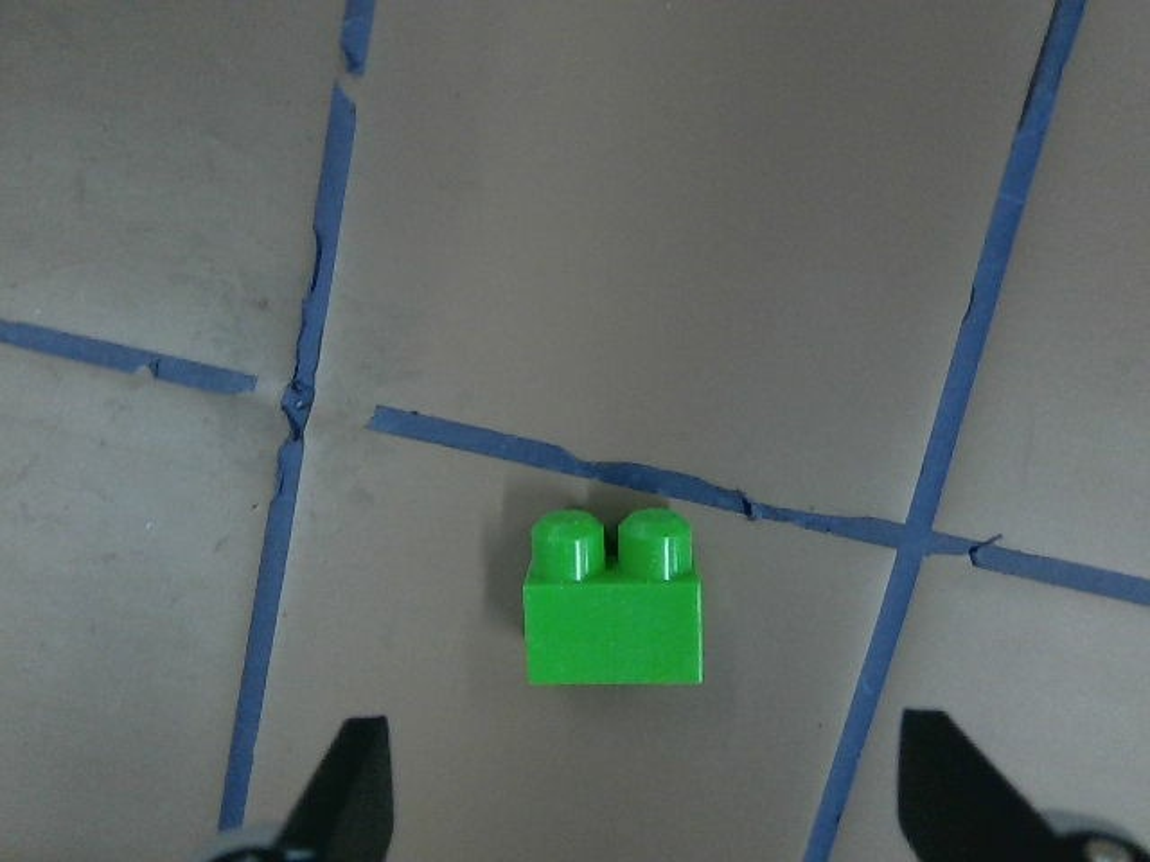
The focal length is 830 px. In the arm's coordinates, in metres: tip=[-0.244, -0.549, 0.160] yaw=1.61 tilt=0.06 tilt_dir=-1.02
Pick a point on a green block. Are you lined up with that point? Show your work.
Green block: at (604, 620)
Where the gripper would land: (636, 549)
Offset right in the picture ≈ -0.011 m
Offset up in the picture ≈ -0.025 m
Picture right, in the arm's axes = (cos(yaw), sin(yaw)) = (cos(1.61), sin(1.61)) = (-0.039, 0.999)
Picture up, in the arm's axes = (-sin(yaw), cos(yaw)) = (-0.999, -0.039)
Move = offset right × picture right + offset up × picture up = -0.011 × (-0.039, 0.999) + (-0.025) × (-0.999, -0.039) = (0.025, -0.010) m
Goal = tip + move = (-0.244, -0.549) + (0.025, -0.010) = (-0.219, -0.559) m
Distance to move = √(0.025² + (-0.010)²) = 0.027 m
Lined up (within 0.02 m)? 0.027 ≥ 0.02, so no
